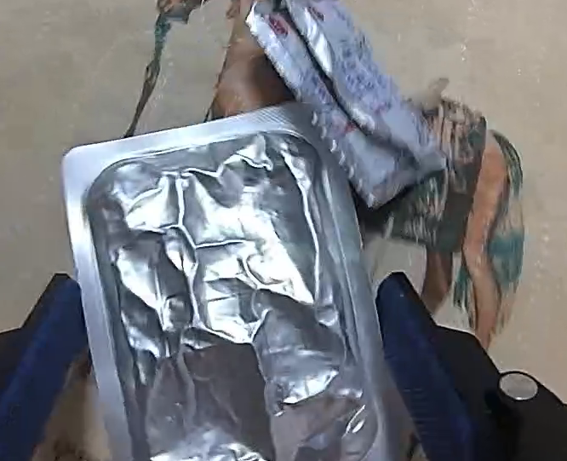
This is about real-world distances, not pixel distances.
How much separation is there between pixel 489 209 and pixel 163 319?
8.6 centimetres

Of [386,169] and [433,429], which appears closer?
[433,429]

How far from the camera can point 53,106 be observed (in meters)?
0.126

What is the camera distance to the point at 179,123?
127mm

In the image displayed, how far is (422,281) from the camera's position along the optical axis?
0.127 meters

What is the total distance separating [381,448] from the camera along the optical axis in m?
0.120

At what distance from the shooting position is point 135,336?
4.58 inches

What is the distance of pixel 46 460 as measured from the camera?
115mm

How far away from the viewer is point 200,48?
13.0 cm

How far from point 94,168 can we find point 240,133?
37mm

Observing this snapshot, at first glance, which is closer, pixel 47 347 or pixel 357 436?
pixel 47 347

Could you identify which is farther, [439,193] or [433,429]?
[439,193]

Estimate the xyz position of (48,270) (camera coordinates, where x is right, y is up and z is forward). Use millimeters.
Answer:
(-58, -11, 121)

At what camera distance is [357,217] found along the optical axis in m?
0.128

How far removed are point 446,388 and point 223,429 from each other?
54mm

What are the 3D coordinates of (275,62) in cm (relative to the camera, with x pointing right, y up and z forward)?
(-0.2, 4.0, 12.1)

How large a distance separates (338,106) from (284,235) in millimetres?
32

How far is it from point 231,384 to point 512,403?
6.3 centimetres

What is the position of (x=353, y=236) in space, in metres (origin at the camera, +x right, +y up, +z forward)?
(0.017, -0.002, 0.123)

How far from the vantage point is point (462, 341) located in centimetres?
9.7

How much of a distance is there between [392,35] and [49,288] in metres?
0.108
